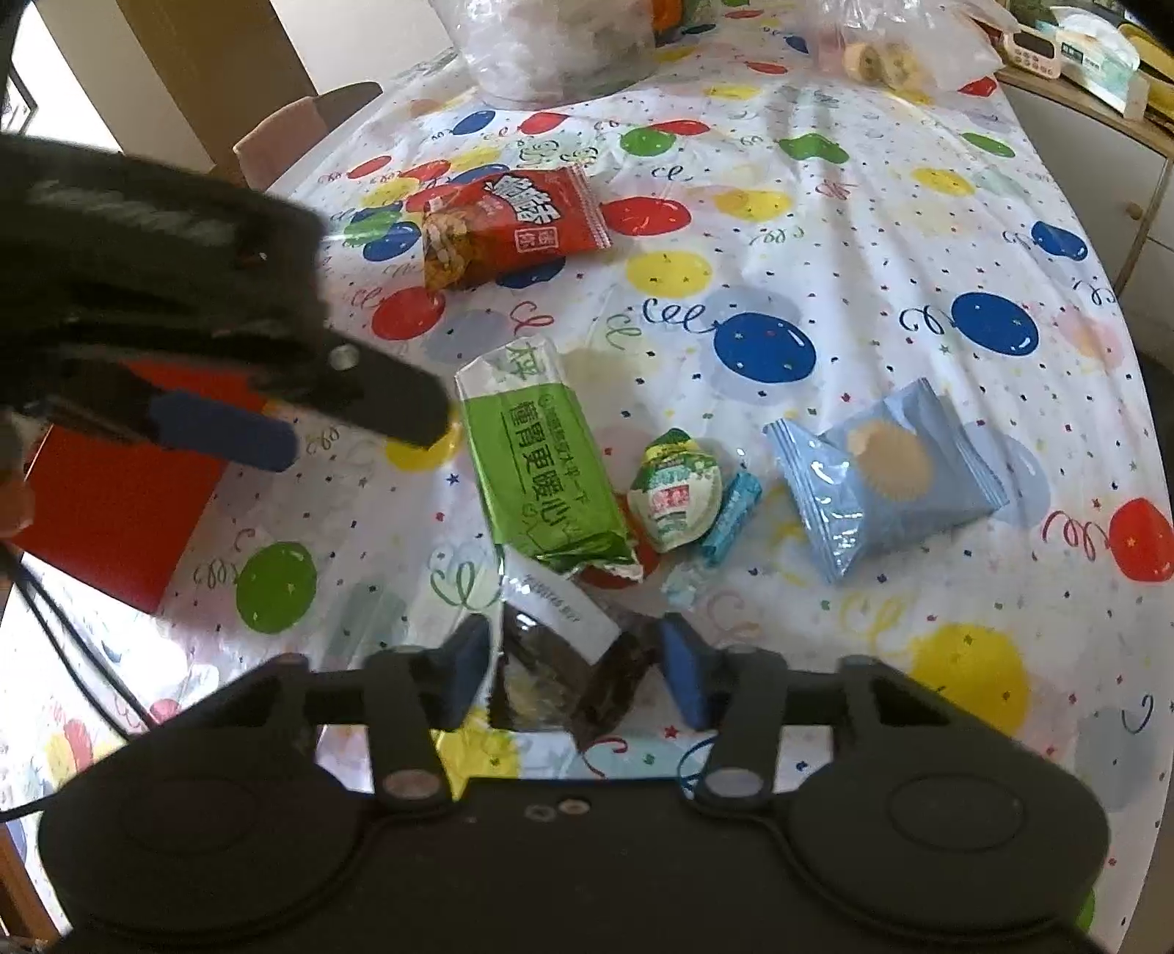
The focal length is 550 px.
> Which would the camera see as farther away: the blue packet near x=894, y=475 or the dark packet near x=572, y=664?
the blue packet
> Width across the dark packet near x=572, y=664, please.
3.6 centimetres
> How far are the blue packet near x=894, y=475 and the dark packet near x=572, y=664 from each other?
12.5 centimetres
